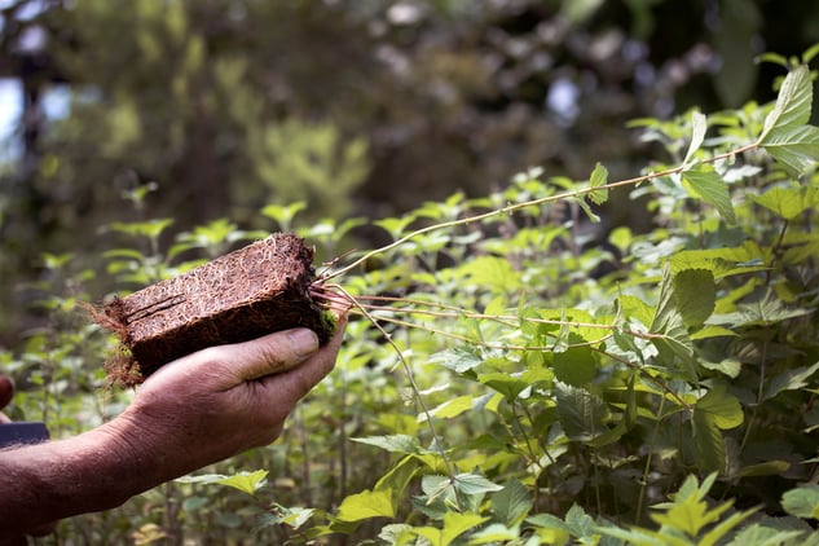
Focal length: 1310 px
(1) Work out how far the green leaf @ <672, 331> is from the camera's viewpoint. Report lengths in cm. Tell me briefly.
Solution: Looks like 92.1 centimetres.
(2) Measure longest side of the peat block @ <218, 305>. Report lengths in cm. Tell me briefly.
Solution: Around 15.8 centimetres, longest side.
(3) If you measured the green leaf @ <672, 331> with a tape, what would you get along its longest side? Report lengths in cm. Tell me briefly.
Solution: 7.9 centimetres or so.
